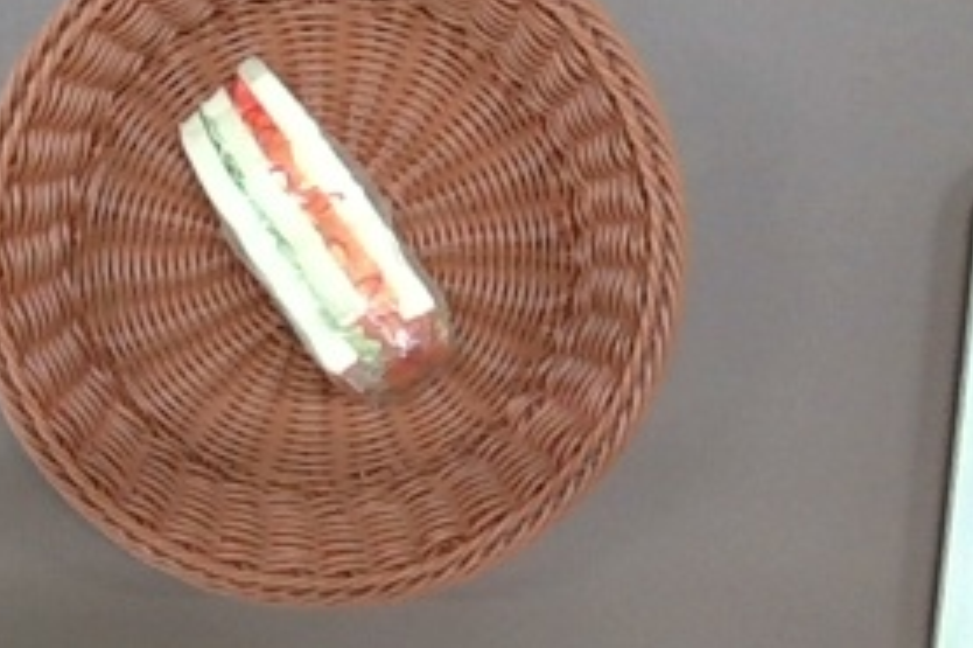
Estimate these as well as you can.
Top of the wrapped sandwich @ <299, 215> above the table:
13.3 cm
